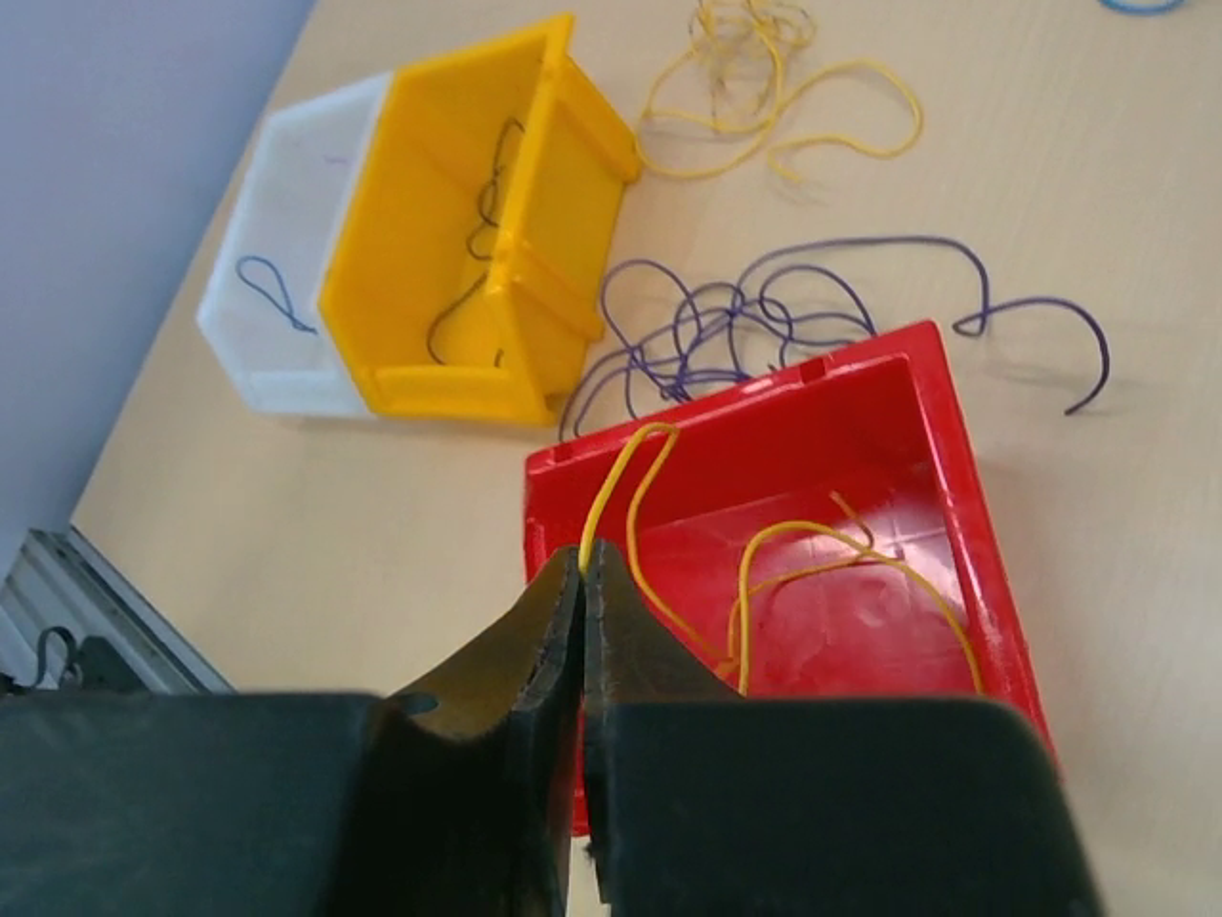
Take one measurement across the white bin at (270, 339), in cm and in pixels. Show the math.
Real size: about 18.5 cm
Opposite edges: (280, 413), (299, 104)
Size in the image = sqrt((299 - 280)^2 + (413 - 104)^2) = 310 px
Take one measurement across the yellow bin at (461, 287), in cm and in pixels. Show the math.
Real size: about 13.2 cm
Opposite edges: (356, 187), (607, 245)
Size in the image = sqrt((607 - 356)^2 + (245 - 187)^2) = 258 px
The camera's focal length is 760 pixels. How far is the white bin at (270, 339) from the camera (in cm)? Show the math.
Distance from the camera = focal length * real size / size in the image = 760 * 18.5 / 310 = 45.4 cm
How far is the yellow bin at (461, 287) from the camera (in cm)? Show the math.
Distance from the camera = focal length * real size / size in the image = 760 * 13.2 / 258 = 38.9 cm
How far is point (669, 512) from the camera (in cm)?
30.2
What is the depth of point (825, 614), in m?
0.27
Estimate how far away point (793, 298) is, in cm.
32.0
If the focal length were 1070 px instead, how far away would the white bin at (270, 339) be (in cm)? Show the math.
Distance from the camera = focal length * real size / size in the image = 1070 * 18.5 / 310 = 63.9 cm
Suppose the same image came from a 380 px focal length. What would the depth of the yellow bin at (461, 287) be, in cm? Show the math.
Distance from the camera = focal length * real size / size in the image = 380 * 13.2 / 258 = 19.4 cm
